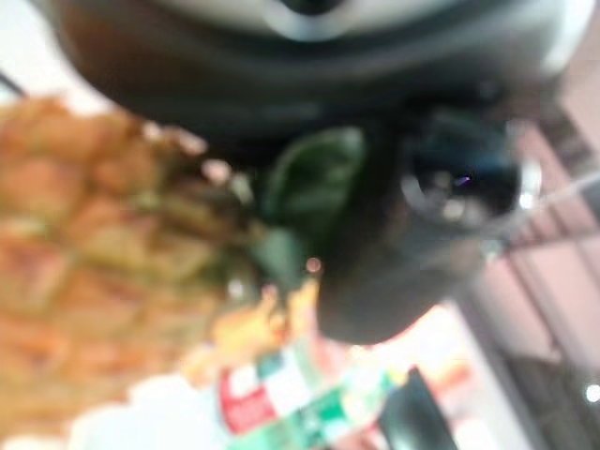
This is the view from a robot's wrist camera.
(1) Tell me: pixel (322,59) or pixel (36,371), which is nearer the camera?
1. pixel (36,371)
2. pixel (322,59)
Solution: 2
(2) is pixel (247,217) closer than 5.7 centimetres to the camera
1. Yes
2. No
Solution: 2
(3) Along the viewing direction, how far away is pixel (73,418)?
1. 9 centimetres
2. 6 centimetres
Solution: 1
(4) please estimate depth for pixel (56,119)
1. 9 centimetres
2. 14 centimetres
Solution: 1
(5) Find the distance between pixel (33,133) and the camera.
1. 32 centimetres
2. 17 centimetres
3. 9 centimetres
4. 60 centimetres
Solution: 3
